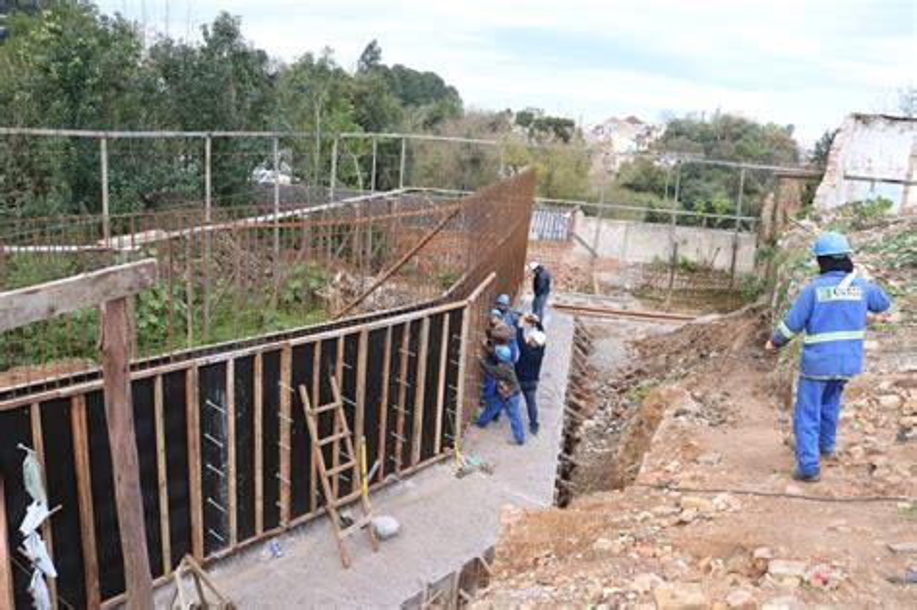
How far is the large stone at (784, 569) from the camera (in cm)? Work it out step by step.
Endpoints: (767, 567), (806, 569)
Physical size ~ 23.9 cm
Size in the image = sqrt((806 - 767)**2 + (569 - 567)**2) = 39 px
Focal length ~ 780 px
Depth = focal length * physical size / size in the image = 780 * 23.9 / 39 = 478.0 cm
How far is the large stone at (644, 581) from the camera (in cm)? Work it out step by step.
Endpoints: (629, 582), (663, 582)
Physical size ~ 20.7 cm
Size in the image = 663 - 629 = 34 px
Depth = focal length * physical size / size in the image = 780 * 20.7 / 34 = 474.9 cm
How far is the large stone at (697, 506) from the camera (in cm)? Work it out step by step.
Endpoints: (680, 500), (715, 509)
Physical size ~ 28.3 cm
Size in the image = sqrt((715 - 680)**2 + (509 - 500)**2) = 36 px
Depth = focal length * physical size / size in the image = 780 * 28.3 / 36 = 613.2 cm
